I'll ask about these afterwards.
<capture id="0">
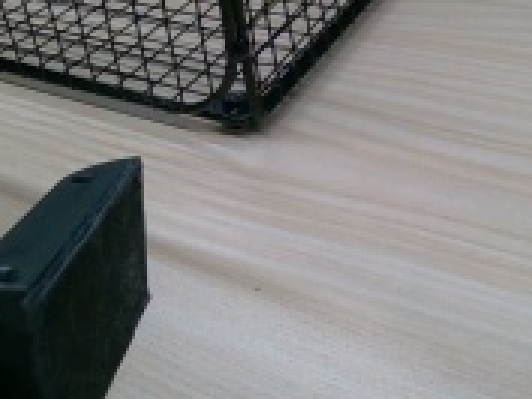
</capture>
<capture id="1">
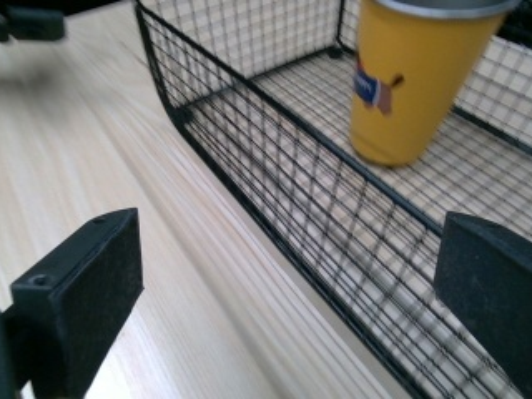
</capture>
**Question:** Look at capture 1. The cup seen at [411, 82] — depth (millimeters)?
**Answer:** about 210 millimeters

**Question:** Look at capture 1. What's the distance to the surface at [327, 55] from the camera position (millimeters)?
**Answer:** about 385 millimeters

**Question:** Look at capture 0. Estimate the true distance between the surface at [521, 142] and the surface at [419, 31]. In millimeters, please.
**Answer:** about 82 millimeters

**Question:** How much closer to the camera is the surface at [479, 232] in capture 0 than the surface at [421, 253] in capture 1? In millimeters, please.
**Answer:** 40 millimeters

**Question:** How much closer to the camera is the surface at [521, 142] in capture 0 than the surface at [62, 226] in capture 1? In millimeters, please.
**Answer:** 33 millimeters

